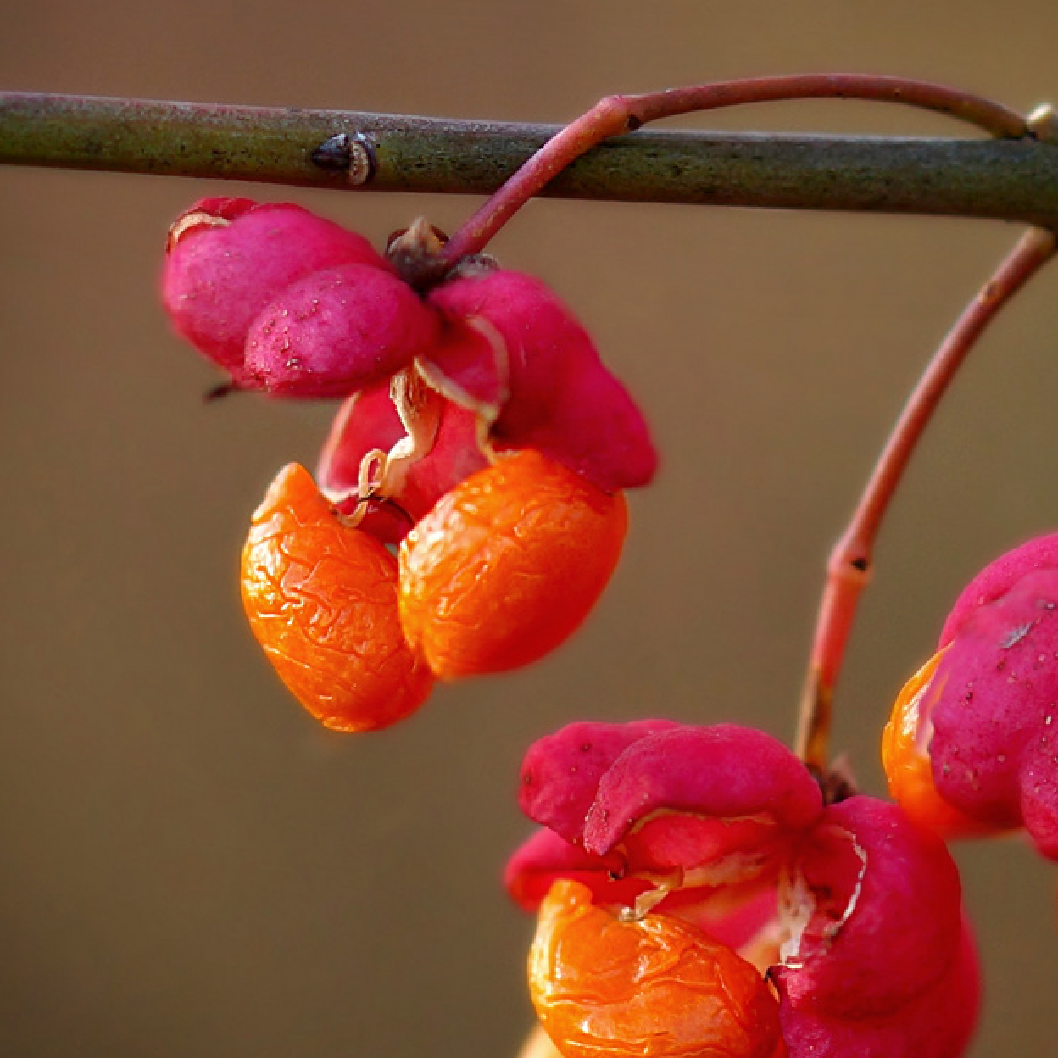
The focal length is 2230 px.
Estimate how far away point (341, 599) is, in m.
0.058
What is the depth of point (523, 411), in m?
0.054
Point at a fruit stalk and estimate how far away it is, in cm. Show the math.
Pixel: (706, 102)
Opposite edges: (446, 246), (1014, 107)
Span in the image = sqrt((1014 - 446)**2 + (246 - 107)**2) = 585 px
Actual span ~ 1.4 cm
Depth = focal length * actual span / span in the image = 2230 * 1.4 / 585 = 5.3 cm
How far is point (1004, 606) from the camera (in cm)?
5.6
